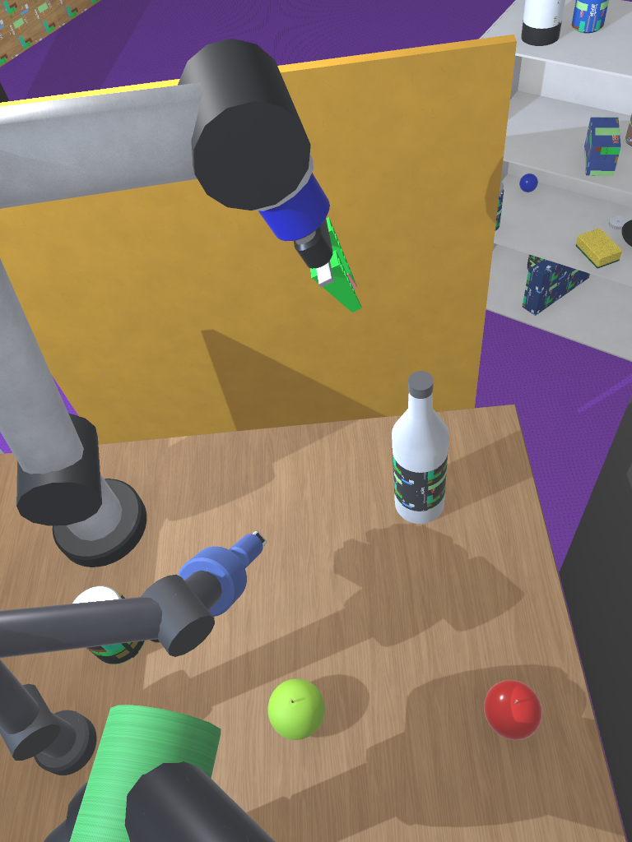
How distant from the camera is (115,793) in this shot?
59.6 centimetres

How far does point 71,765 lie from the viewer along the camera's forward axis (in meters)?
0.893

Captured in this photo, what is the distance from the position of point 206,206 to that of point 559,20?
102.6cm

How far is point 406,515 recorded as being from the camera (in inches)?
41.80

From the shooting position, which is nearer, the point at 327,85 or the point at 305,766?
the point at 305,766

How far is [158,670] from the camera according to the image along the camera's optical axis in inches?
38.72

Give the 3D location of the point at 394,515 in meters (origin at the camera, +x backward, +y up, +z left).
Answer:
(-1.081, -0.146, -0.121)

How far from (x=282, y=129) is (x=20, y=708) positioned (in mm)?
662

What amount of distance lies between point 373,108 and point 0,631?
86.7 centimetres

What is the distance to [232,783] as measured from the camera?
889 millimetres

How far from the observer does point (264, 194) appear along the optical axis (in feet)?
2.206

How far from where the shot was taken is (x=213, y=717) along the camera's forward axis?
93.8cm

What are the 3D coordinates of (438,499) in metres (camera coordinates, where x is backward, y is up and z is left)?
(-1.025, -0.115, -0.178)

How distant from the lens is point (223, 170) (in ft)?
2.107

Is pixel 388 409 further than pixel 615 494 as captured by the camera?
Yes

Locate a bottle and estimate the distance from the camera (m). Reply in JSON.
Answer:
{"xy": [420, 455], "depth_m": 0.916}

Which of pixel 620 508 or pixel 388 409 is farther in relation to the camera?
pixel 388 409

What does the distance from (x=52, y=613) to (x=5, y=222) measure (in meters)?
0.790
